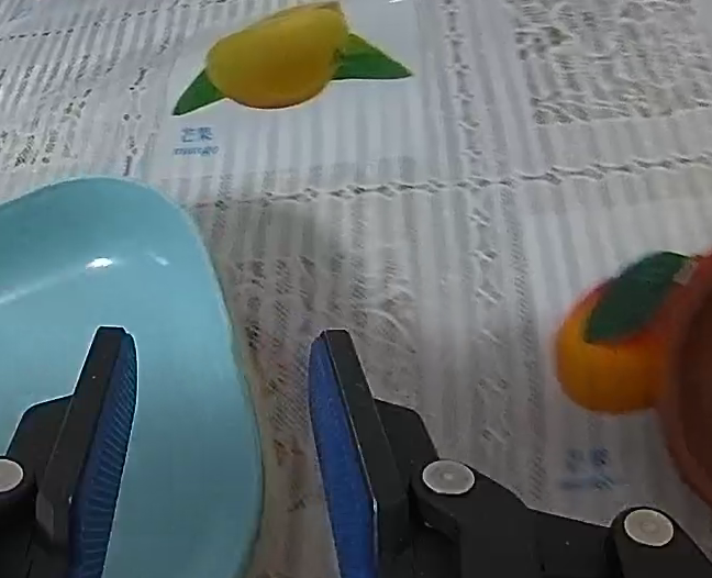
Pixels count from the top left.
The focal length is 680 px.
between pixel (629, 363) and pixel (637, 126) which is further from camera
pixel (637, 126)
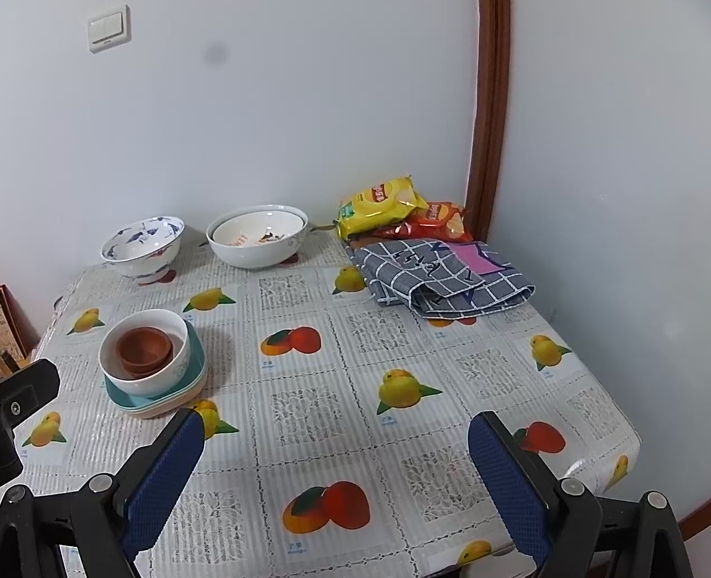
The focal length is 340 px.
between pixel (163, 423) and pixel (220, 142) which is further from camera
pixel (220, 142)
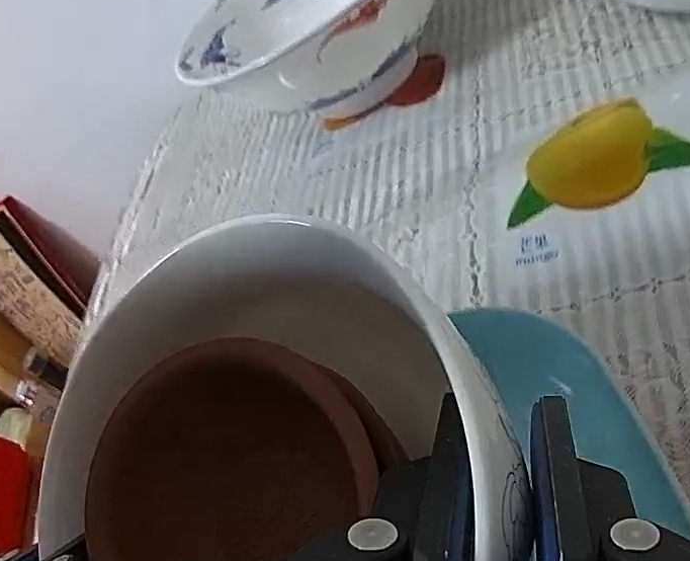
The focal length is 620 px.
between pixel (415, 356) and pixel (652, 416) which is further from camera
pixel (652, 416)
